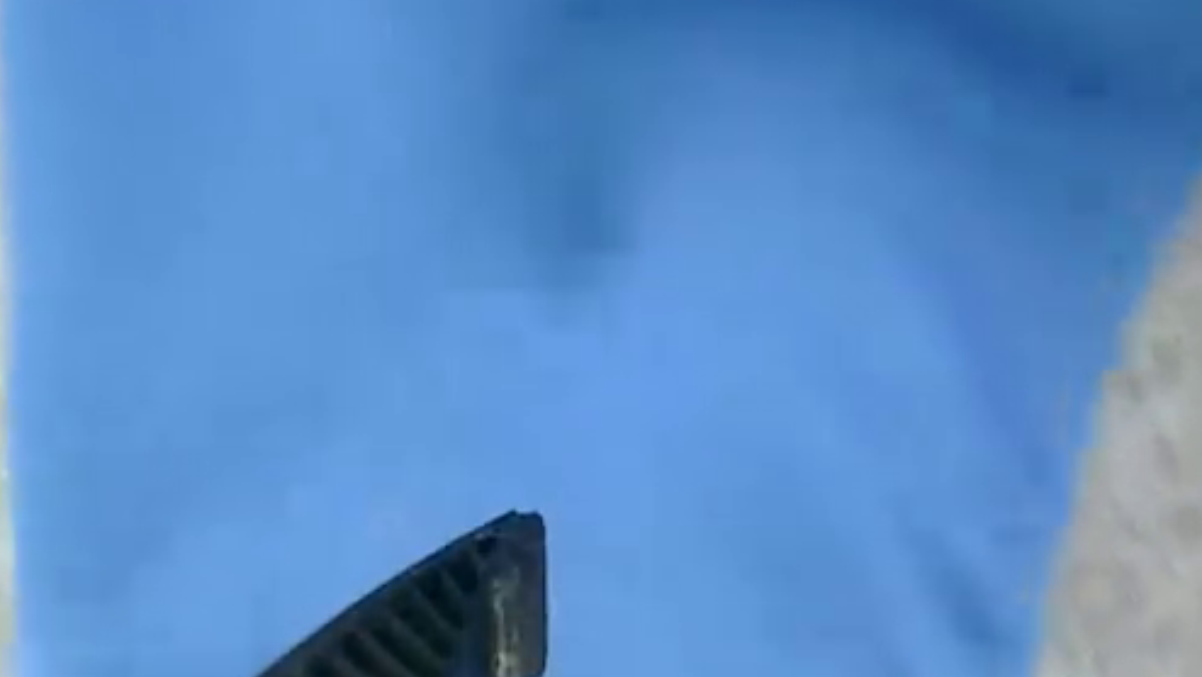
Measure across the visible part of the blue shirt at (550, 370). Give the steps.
Real size ~ 17.2 cm
Opposite edges: (10, 370), (1101, 370)
Size in pixels = 1101 - 10 = 1091 px
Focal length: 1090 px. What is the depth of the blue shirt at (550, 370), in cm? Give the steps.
Distance = focal length * real size / size in pixels = 1090 * 17.2 / 1091 = 17.2 cm
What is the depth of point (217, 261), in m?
0.168
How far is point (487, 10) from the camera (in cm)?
15.2
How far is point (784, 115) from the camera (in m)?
0.157
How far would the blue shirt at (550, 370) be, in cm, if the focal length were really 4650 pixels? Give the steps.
Distance = focal length * real size / size in pixels = 4650 * 17.2 / 1091 = 73.3 cm
